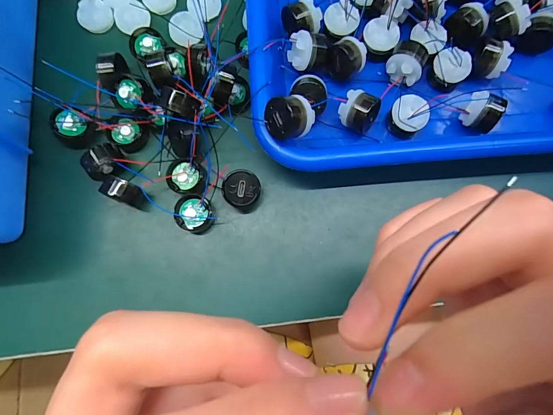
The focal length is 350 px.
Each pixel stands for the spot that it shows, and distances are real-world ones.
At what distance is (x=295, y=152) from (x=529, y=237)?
0.127 m

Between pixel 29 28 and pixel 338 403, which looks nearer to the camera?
pixel 338 403

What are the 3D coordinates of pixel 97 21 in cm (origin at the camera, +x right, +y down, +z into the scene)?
(-11.2, -11.8, 22.9)

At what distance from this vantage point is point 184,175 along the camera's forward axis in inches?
7.94

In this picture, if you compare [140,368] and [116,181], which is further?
[116,181]

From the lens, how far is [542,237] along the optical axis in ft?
0.224

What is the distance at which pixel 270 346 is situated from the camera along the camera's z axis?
8.0cm

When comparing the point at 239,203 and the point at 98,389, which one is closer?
the point at 98,389

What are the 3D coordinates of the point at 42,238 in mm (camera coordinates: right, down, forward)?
(-139, 18, 219)

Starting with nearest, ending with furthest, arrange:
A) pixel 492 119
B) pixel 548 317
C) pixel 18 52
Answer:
pixel 548 317 → pixel 492 119 → pixel 18 52

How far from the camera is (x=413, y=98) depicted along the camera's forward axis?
19.3 cm

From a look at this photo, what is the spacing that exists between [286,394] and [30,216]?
0.211 metres

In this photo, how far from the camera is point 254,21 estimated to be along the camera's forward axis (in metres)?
0.199

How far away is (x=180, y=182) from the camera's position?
0.659 feet

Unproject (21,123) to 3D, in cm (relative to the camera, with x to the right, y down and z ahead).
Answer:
(-14.6, -4.9, 21.2)

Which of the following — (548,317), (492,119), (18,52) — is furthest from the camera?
(18,52)

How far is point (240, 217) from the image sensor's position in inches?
8.16

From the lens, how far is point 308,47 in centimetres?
19.7

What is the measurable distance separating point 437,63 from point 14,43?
0.242 m

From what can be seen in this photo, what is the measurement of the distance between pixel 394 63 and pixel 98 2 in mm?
191

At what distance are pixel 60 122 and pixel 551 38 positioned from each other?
29.3 centimetres

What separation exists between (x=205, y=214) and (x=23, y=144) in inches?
4.46

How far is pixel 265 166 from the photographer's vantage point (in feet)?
0.701
